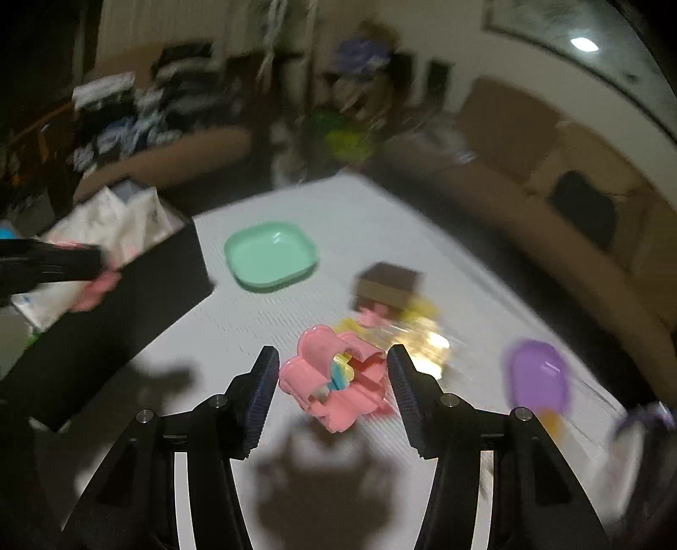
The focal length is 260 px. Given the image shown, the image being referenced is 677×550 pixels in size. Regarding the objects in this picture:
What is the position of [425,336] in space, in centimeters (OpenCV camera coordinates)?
(10.8, 6.5, 28.3)

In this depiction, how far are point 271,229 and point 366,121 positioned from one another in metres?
1.126

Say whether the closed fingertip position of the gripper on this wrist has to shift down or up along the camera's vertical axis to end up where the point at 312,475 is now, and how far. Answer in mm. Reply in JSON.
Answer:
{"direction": "down", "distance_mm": 146}

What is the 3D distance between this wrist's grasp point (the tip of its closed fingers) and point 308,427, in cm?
14.9

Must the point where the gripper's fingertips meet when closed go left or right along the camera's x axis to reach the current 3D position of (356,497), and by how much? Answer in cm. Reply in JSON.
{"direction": "right", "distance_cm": 2.2}

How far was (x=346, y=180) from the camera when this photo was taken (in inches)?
23.73

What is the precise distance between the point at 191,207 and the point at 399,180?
85.1 cm

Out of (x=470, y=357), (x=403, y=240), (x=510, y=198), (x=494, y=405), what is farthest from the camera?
(x=510, y=198)

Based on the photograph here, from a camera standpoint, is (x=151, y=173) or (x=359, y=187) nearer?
(x=359, y=187)

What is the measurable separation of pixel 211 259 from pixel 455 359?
37.9 cm

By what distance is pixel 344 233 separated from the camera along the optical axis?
450mm

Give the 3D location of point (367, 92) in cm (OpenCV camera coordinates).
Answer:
(23.1, -123.0, 136.4)

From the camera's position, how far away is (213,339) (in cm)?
28.3

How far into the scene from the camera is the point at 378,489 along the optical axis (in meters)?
0.187

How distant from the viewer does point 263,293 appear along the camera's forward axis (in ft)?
1.116

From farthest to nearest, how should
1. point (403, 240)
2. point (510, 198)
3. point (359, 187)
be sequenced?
point (510, 198), point (359, 187), point (403, 240)

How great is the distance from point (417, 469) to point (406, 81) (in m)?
1.992

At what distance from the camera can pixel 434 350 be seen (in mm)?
268

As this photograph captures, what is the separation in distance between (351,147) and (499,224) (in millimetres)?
862

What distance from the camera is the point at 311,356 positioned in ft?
0.367

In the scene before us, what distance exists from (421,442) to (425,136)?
120.6 centimetres

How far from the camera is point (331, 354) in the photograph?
0.108m

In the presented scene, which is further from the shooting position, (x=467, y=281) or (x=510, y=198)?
(x=510, y=198)

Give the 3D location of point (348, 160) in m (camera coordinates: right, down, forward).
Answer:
(0.091, -0.652, 1.314)

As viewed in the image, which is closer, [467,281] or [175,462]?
[175,462]

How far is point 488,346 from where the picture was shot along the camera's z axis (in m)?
0.313

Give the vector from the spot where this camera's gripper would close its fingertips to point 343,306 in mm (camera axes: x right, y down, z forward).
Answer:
(15, -3, 211)
